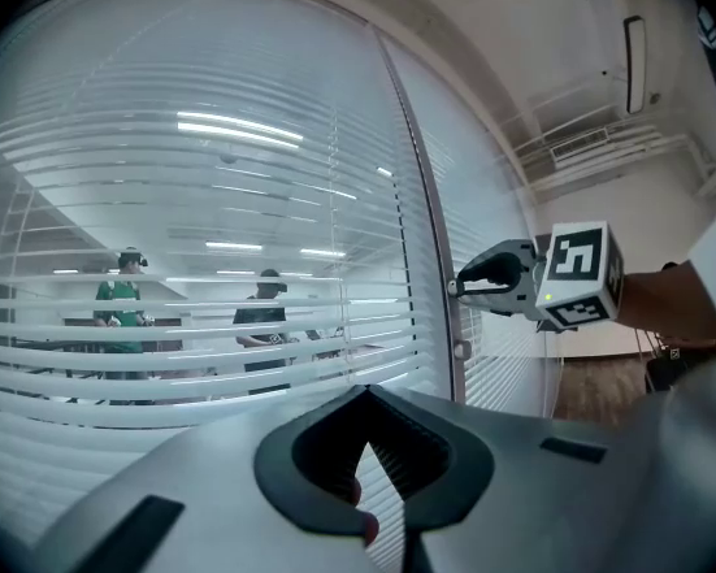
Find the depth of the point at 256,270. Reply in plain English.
17.0cm.
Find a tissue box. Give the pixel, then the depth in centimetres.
I can't spot any tissue box.
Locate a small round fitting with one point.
463,351
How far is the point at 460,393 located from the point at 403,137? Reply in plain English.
About 47.1cm, straight-line.
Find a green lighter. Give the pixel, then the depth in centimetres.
I'd need a view that shows the green lighter, and this one doesn't.
